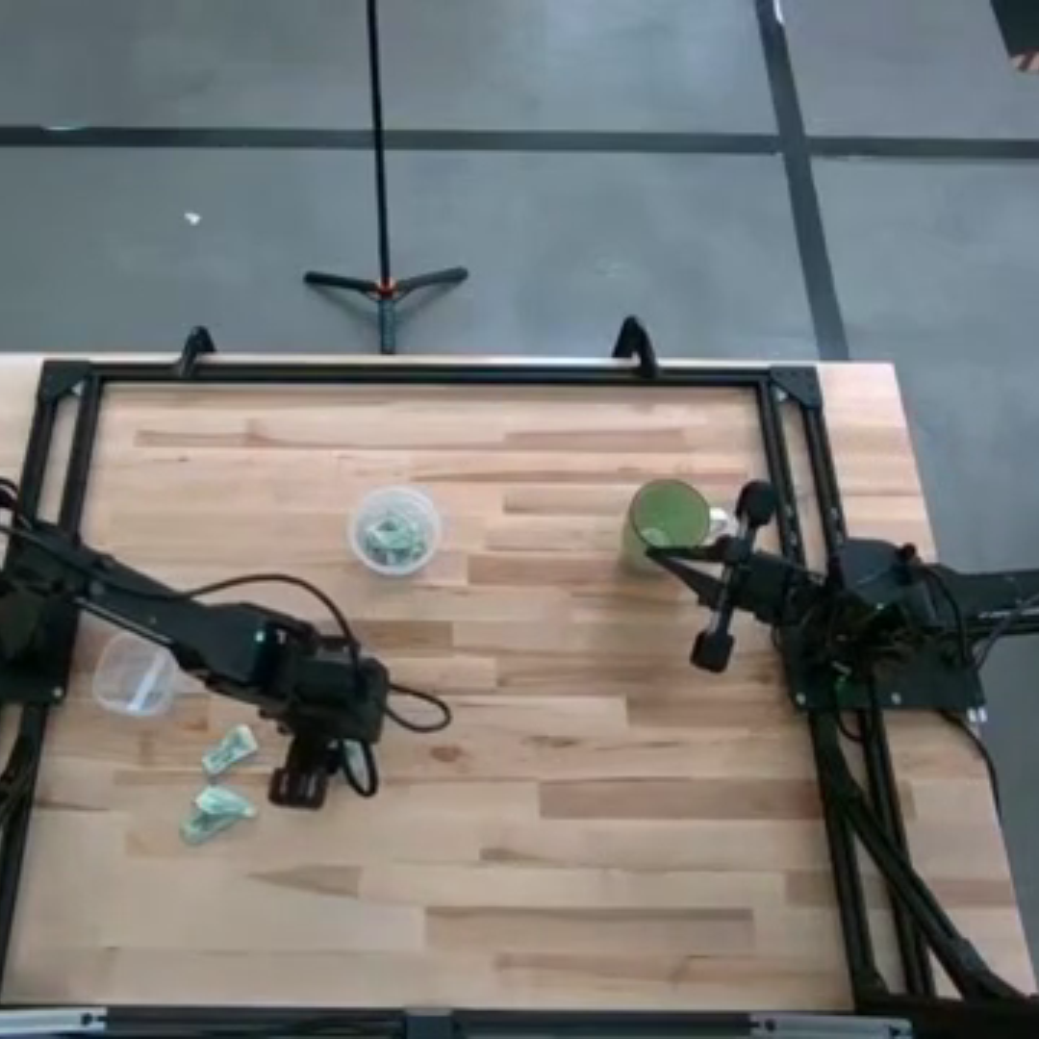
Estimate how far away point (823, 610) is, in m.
0.854
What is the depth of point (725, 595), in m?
0.891
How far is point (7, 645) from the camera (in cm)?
88.8
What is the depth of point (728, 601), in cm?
87.7
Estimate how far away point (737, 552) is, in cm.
87.6
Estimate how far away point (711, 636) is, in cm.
86.4
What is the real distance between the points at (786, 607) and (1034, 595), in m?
0.231
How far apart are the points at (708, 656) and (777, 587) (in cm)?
9.8
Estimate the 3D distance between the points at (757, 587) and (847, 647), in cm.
17.8
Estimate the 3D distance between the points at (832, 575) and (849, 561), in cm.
3.3
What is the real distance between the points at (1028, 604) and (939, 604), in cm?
8.4
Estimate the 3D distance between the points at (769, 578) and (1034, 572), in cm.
27.5
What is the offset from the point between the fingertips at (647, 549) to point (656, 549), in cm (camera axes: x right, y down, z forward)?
0.7, 0.0, -0.8
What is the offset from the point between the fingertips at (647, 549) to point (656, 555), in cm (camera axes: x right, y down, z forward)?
0.6, 0.5, -0.8
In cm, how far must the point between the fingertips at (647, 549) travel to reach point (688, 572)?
4.5
